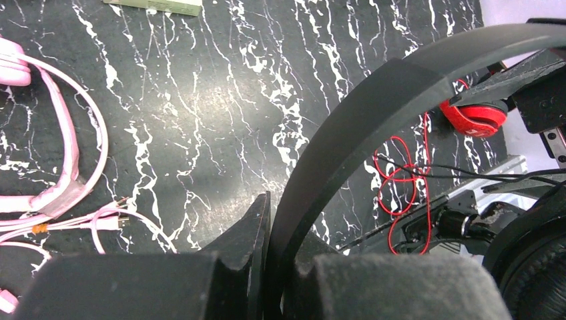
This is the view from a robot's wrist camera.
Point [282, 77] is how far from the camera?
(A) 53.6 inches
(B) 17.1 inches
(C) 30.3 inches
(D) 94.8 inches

(B)

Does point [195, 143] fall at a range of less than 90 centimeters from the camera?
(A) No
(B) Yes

(B)

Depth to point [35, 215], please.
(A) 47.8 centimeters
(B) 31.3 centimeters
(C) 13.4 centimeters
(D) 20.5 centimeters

(B)

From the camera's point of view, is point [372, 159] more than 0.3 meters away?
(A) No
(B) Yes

(B)

